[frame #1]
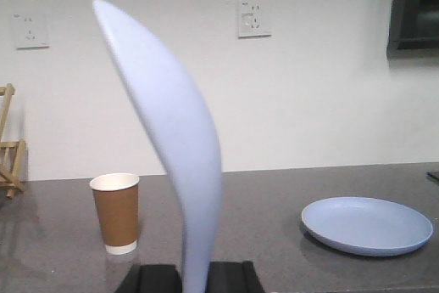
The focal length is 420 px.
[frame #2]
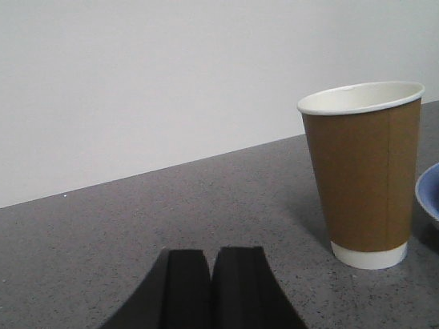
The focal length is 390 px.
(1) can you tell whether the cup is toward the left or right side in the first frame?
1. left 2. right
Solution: 1
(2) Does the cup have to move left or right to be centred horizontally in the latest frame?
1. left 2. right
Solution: 1
